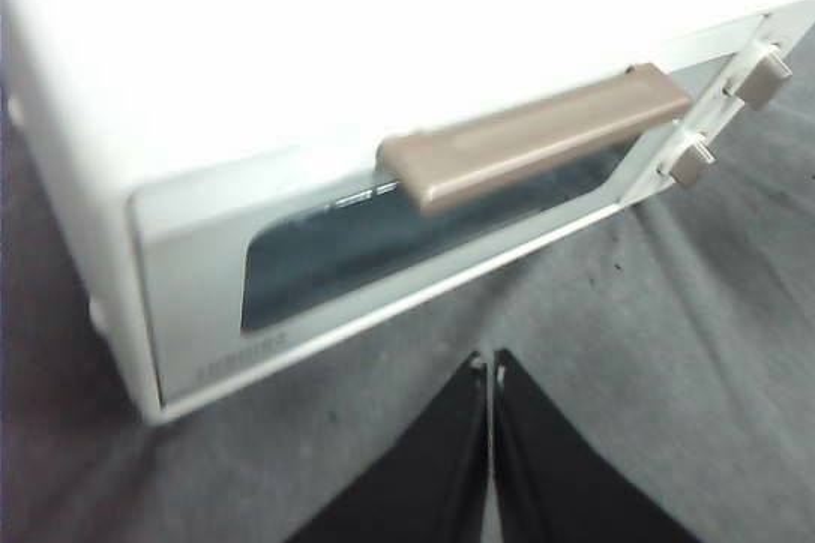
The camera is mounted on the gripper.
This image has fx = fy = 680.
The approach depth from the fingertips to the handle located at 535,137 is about 0.12 metres.
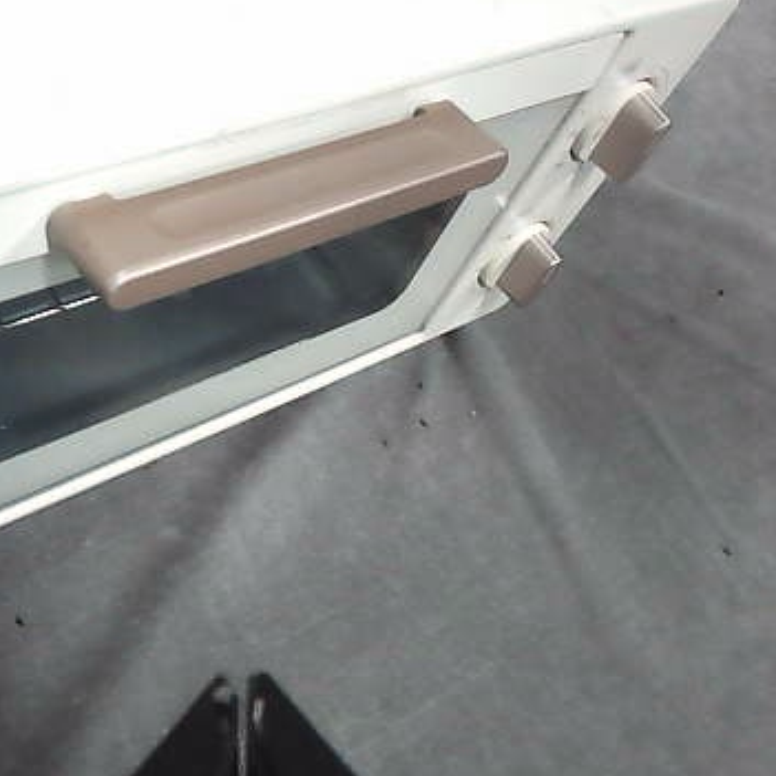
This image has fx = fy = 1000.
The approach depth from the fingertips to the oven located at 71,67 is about 0.14 metres.
